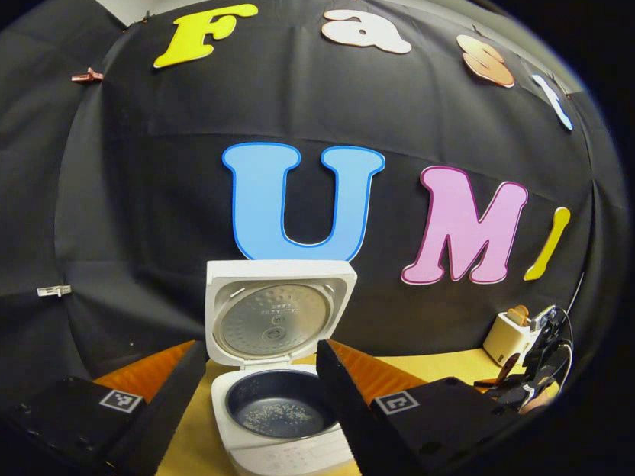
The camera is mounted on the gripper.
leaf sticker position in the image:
Not visible
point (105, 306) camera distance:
0.476 meters
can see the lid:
Yes
